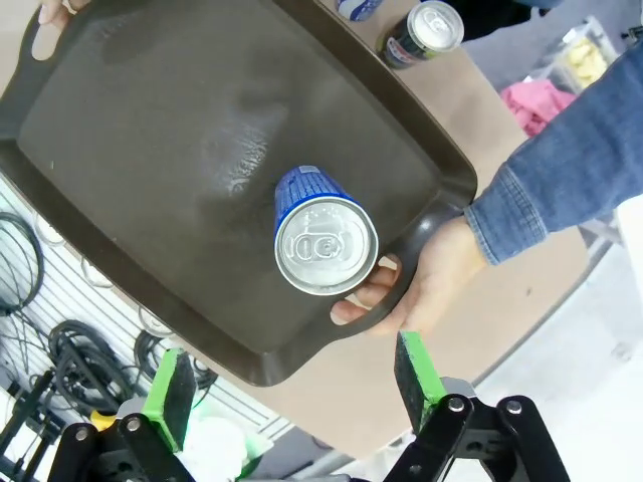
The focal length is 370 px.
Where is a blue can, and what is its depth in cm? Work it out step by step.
Pixel: (323, 242)
Opposite edges: (274, 230), (376, 230)
Apparent size = 376 − 274 = 102 px
Real size ≈ 5.0 cm
Depth = focal length × real size ÷ apparent size = 370 × 5.0 ÷ 102 = 18.1 cm
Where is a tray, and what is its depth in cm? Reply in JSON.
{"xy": [151, 151], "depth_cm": 27.9}
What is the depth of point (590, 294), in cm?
151.3
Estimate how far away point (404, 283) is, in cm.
31.3
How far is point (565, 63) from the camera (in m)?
1.061
